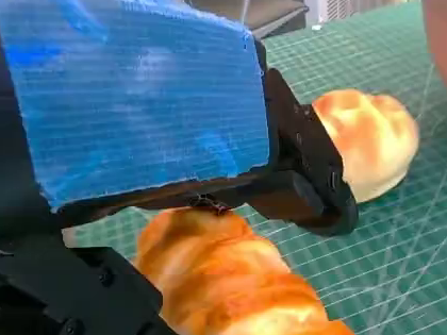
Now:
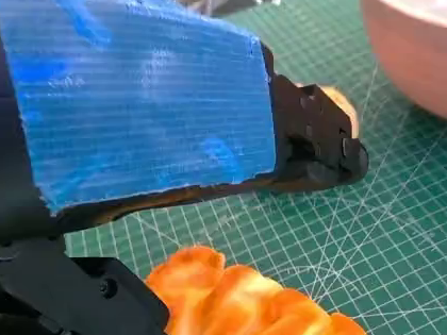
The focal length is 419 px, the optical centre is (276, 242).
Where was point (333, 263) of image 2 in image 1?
[392, 286]
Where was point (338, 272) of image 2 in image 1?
[400, 297]
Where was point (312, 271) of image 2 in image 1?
[370, 294]
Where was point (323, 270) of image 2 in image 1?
[381, 293]
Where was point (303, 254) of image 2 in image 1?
[358, 275]
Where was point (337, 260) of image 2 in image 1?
[397, 282]
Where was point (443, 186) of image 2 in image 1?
out of view
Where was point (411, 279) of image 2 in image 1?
out of view
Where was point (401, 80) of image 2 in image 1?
out of view
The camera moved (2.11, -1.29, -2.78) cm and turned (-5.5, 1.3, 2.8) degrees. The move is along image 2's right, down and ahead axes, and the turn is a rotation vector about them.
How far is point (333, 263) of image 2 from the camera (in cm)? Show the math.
In image 1: (392, 286)
Lens distortion: small
Without the rotation = (392, 286) rotated by (5.5, -1.3, -2.8) degrees = (382, 240)
Parallax in x = 382 - 333 = 49 px
Pixels from centre = 382 - 276 = 106 px
Depth = (focal length × move right - pixels from centre × move ahead) / parallax = (419 × 2.11 - 106 × (-2.78)) / 49 = (884.09 - (-294.68)) / 49 = 1178.77 / 49 = 24.1 cm
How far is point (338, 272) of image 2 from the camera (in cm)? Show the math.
In image 1: (400, 297)
Lens distortion: small
Without the rotation = (400, 297) rotated by (5.5, -1.3, -2.8) degrees = (390, 250)
Parallax in x = 390 - 338 = 52 px
Pixels from centre = 390 - 276 = 114 px
Depth = (focal length × move right - pixels from centre × move ahead) / parallax = (419 × 2.11 - 114 × (-2.78)) / 52 = (884.09 - (-316.92)) / 52 = 1201.01 / 52 = 23.1 cm
